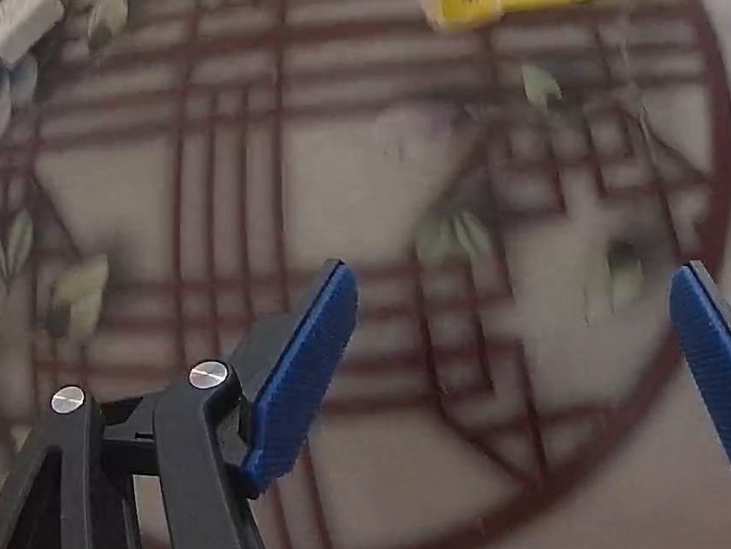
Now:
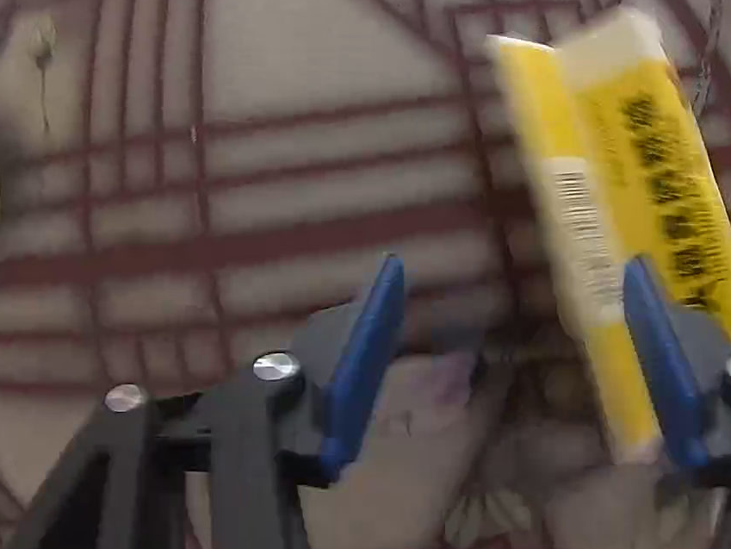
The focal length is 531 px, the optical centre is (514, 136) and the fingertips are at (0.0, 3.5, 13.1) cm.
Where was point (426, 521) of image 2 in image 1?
[402, 235]
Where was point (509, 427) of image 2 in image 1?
[479, 165]
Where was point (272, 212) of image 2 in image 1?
[330, 15]
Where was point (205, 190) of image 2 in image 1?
[285, 4]
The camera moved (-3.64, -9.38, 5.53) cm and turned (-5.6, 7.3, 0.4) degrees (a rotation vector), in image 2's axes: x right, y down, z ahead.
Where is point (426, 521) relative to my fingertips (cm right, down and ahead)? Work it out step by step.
Same point in image 1: (402, 235)
Lens distortion: too large to triangulate
Estimated depth ≈ 12.2 cm
Right of the camera ≈ -2.5 cm
Down from the camera ≈ 11.1 cm
Offset = (right, down, depth) - fingertips = (-2.5, 11.1, 12.2) - (0.0, 3.5, 13.1) = (-2.5, 7.6, -0.9) cm
Between the fingers? no
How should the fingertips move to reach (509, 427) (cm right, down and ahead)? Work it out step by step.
Same point in image 1: (479, 165)
Lens distortion: too large to triangulate
Estimated depth ≈ 13.9 cm
Right of the camera ≈ -0.2 cm
Down from the camera ≈ 8.5 cm
Offset = (right, down, depth) - fingertips = (-0.2, 8.5, 13.9) - (0.0, 3.5, 13.1) = (-0.2, 5.0, 0.8) cm
Between the fingers? no
